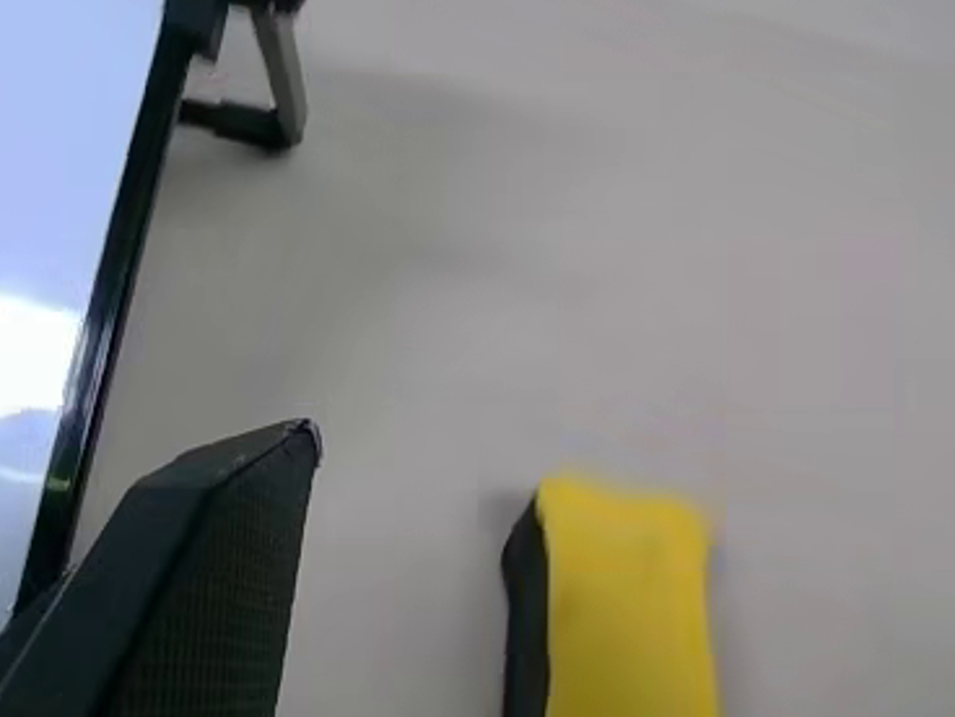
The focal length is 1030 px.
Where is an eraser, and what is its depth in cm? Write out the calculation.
Location: (621, 666)
Edges: (504, 666), (716, 681)
Size in the image = sqrt((716 - 504)^2 + (681 - 666)^2) = 213 px
Actual size ≈ 3.8 cm
Distance = focal length * actual size / size in the image = 1030 * 3.8 / 213 = 18.4 cm
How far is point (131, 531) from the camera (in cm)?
7.3
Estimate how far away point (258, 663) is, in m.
0.086
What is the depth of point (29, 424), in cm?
15.8
